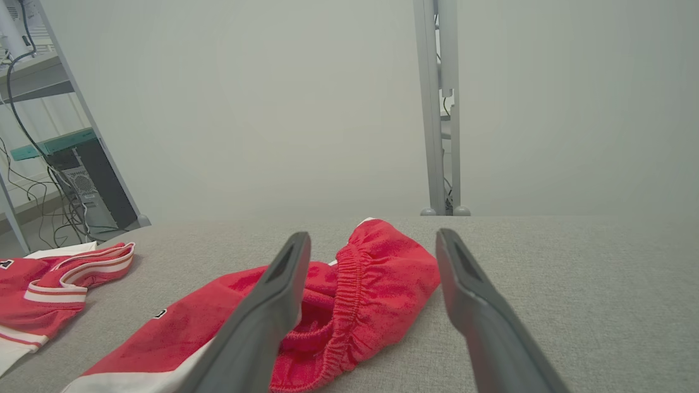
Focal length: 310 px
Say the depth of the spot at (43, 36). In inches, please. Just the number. 31.6
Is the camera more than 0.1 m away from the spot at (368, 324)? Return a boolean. True
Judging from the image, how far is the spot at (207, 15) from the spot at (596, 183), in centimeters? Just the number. 86.9
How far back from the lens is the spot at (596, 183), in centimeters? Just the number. 56.6
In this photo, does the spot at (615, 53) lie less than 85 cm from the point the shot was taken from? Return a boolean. True
